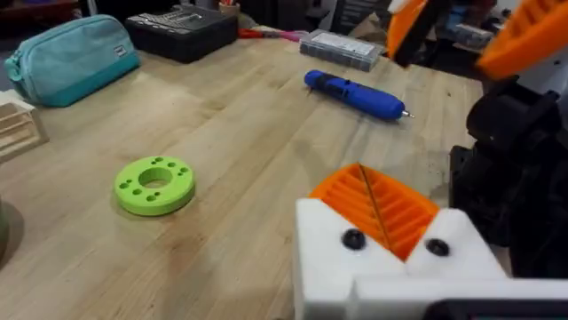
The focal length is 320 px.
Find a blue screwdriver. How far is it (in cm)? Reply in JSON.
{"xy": [355, 93], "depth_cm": 60.3}
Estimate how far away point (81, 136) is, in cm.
45.9
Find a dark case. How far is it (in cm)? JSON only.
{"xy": [181, 33], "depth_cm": 67.1}
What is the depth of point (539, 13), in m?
0.178
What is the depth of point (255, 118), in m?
0.553
